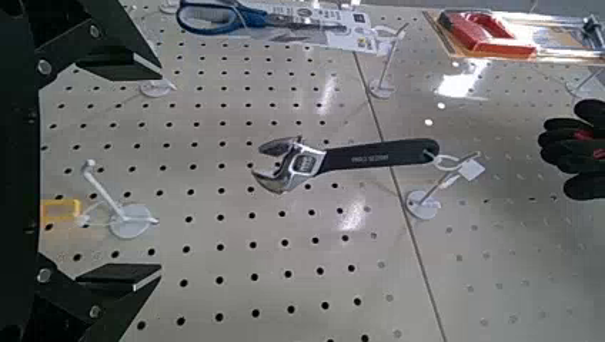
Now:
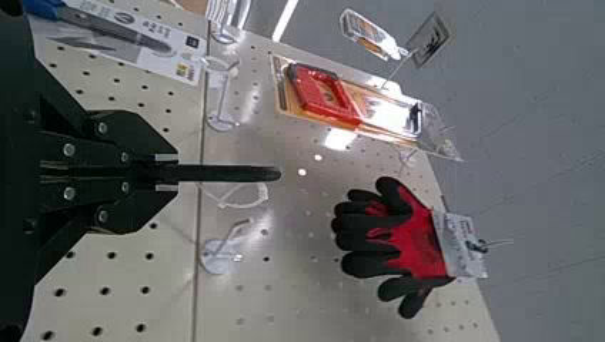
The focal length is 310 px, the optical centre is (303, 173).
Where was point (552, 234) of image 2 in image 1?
out of view
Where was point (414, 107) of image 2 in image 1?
[588, 24]
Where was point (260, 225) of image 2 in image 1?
hidden
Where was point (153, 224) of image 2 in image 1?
[361, 183]
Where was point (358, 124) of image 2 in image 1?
[531, 53]
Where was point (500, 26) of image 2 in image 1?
out of view
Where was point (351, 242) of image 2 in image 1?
[577, 165]
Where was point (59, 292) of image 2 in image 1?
[314, 240]
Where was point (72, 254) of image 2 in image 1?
[312, 212]
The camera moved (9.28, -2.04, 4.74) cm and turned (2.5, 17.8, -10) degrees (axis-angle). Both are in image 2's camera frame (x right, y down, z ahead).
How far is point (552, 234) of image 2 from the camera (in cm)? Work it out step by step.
Same point in image 1: out of view, so can't triangulate
Depth ≈ 91.3 cm
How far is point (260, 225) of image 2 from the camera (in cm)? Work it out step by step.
Same point in image 1: hidden, so can't triangulate
Depth ≈ 33.7 cm
